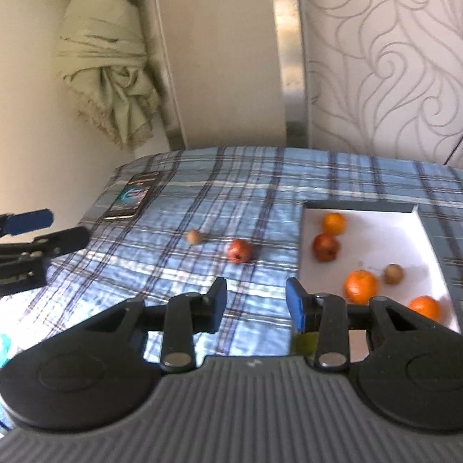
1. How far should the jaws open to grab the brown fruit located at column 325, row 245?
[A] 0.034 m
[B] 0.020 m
A
